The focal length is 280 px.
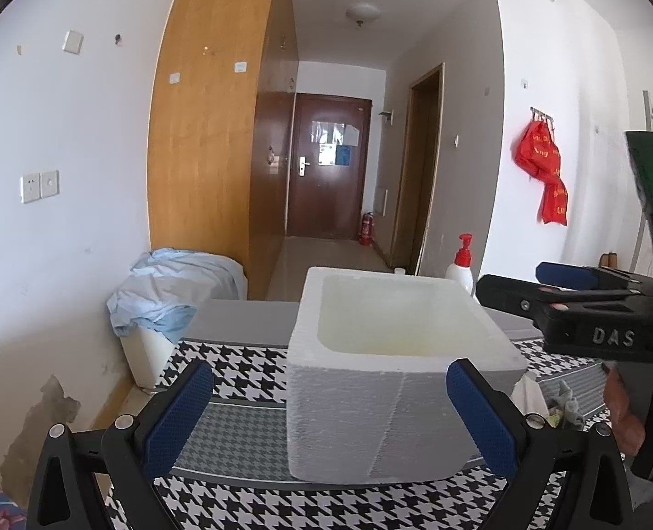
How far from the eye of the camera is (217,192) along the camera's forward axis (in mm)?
1306

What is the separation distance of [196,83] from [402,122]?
228.1cm

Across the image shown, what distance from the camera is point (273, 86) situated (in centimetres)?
157.1

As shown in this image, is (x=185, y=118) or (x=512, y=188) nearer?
(x=185, y=118)

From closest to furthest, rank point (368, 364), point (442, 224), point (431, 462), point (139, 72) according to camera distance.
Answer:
point (368, 364)
point (431, 462)
point (139, 72)
point (442, 224)

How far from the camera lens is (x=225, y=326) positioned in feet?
1.552

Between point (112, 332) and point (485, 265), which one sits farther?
point (485, 265)

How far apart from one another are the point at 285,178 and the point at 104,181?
252.2 centimetres

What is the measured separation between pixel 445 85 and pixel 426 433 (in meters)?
2.342

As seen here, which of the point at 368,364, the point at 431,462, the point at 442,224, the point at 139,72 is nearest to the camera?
the point at 368,364

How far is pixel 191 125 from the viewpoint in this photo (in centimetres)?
117.1

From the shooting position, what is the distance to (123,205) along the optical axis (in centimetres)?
105.3

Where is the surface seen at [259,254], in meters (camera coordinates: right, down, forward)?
(-0.433, -0.070, 1.802)

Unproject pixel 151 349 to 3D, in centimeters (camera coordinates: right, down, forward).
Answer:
(-74.9, 35.3, 100.2)

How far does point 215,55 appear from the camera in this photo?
1.050 m

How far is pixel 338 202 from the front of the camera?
152.32 inches

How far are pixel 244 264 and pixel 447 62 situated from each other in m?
2.113

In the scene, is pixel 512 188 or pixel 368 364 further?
pixel 512 188

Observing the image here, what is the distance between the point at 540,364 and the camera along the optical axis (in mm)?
396

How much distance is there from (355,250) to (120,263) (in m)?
2.842

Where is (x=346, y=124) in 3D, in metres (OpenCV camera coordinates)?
(0.267, -1.917, 3.510)

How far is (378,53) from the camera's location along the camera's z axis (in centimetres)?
268.4

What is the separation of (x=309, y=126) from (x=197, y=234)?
275.3cm
